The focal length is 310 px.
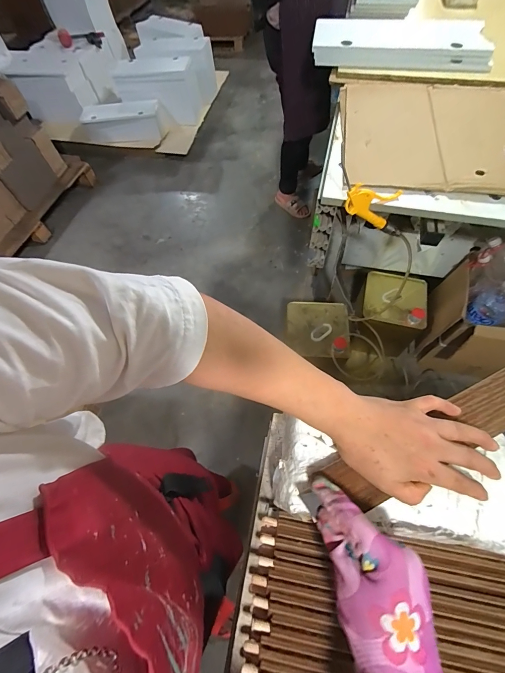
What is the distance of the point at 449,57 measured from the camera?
91.3 cm

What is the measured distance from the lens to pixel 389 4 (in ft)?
3.330

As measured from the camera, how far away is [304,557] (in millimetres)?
328

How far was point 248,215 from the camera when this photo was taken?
205.1 centimetres

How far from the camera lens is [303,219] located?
6.156 feet

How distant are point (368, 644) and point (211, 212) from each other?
218.0 centimetres

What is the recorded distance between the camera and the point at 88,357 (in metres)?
0.184

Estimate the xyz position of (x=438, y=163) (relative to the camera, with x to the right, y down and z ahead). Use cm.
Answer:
(44.9, -41.6, 74.0)

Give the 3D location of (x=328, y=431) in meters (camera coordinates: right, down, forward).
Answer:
(0.070, 0.088, 0.282)

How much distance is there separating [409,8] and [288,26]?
41.7 cm

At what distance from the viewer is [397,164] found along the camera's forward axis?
746 mm

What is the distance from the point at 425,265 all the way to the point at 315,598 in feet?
4.085

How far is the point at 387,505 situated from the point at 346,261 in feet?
3.711

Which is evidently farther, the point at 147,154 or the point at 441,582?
the point at 147,154

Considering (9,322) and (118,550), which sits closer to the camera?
(9,322)

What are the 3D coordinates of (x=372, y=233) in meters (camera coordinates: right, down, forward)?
(0.446, -0.381, 1.140)

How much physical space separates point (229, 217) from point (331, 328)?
4.123 ft

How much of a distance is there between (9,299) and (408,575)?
31.2 centimetres

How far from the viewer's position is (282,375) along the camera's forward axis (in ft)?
0.837

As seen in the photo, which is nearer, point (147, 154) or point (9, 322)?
point (9, 322)

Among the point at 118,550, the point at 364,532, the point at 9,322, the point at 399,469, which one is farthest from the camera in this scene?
the point at 399,469

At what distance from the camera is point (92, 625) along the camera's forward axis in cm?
17.2

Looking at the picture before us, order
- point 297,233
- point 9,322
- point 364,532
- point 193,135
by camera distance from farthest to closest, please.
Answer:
point 193,135 → point 297,233 → point 364,532 → point 9,322
